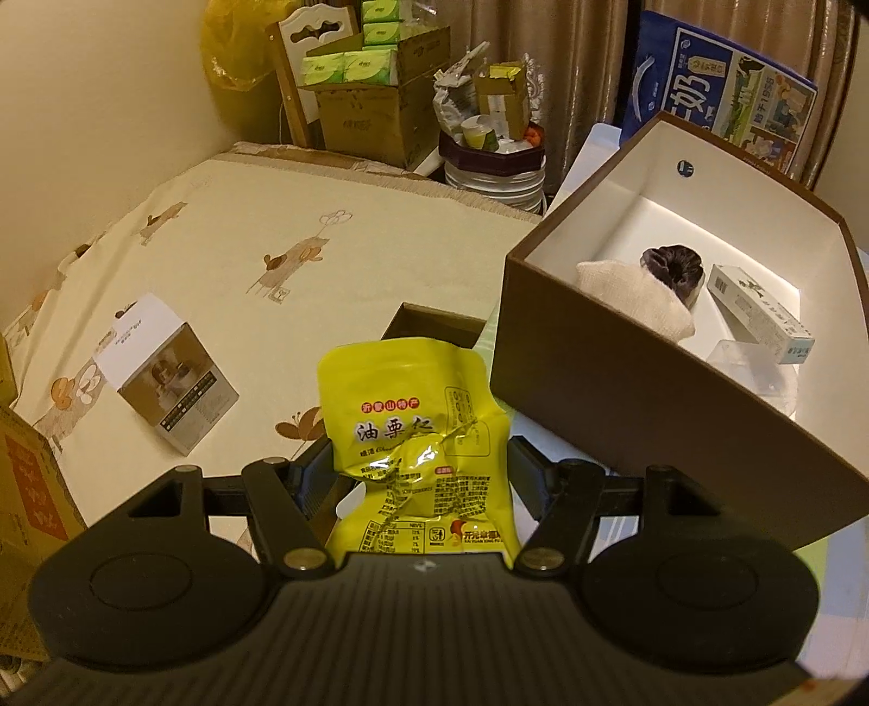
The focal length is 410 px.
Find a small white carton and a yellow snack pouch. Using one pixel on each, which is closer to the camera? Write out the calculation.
Small white carton: at (731, 285), depth ≈ 27.8 cm
Yellow snack pouch: at (414, 420), depth ≈ 12.5 cm
Compare the depths: 12.5 < 27.8
Closer: yellow snack pouch
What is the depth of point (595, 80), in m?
1.143
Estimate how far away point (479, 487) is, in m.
0.122
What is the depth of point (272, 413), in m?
0.565
